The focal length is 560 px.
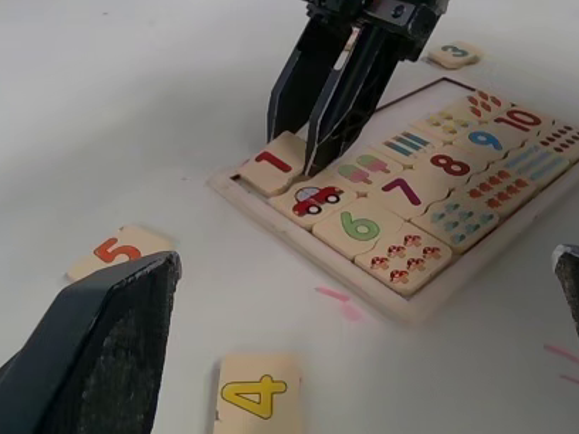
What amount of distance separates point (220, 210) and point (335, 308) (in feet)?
0.269

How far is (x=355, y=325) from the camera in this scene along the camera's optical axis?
0.703 ft

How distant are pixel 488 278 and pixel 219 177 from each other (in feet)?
0.464

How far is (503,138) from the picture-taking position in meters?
0.321

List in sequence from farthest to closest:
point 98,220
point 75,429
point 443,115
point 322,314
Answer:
point 443,115 → point 98,220 → point 322,314 → point 75,429

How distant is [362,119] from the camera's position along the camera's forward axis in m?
0.265

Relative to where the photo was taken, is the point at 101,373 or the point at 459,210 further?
the point at 459,210

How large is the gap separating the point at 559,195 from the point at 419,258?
0.098 meters

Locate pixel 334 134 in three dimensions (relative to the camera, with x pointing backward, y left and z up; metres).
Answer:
(-0.262, -0.021, 0.039)

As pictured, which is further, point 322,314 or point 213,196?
point 213,196

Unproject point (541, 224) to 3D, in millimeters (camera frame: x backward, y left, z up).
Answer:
(-266, -122, -3)

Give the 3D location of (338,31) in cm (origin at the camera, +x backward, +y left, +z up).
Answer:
(-27.7, -2.5, 9.2)

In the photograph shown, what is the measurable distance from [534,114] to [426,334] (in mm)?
203

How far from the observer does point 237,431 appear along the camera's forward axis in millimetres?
176

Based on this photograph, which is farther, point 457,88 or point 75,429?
point 457,88

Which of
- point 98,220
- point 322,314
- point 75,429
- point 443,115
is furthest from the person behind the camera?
point 443,115

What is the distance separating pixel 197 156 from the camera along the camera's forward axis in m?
0.313

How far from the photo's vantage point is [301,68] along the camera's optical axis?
0.286m

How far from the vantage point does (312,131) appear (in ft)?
0.872

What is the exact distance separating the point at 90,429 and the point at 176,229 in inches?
7.80

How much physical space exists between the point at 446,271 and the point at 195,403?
11.6cm

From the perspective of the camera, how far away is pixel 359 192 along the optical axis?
28.1 centimetres

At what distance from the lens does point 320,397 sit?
0.622ft
